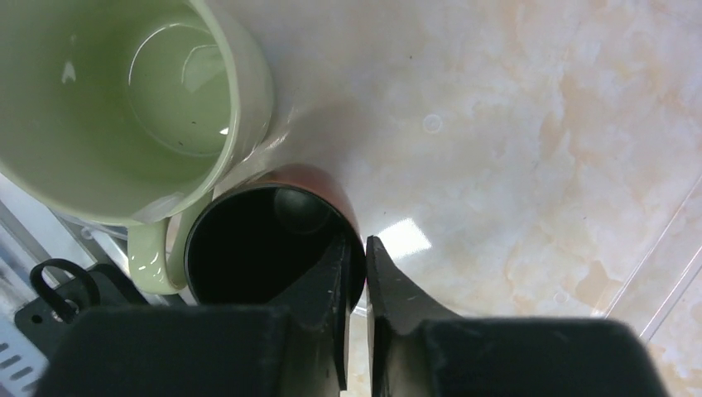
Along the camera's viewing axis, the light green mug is 18 cm out.
